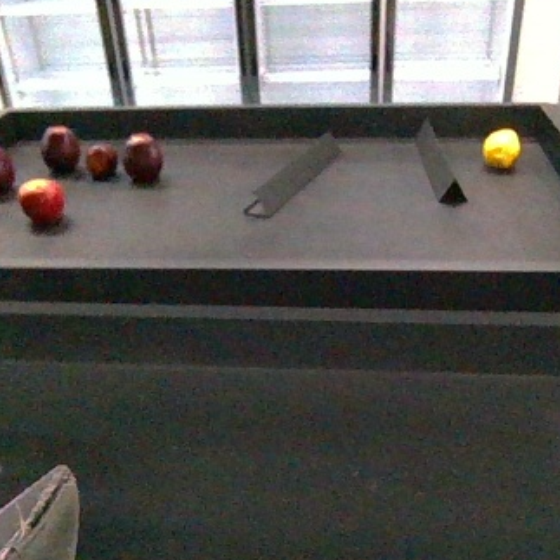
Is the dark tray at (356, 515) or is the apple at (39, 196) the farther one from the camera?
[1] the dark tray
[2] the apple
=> 2
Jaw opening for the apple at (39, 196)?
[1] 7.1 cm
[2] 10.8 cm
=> 1
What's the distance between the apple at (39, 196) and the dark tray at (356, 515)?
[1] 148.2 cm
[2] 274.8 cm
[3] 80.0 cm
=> 3
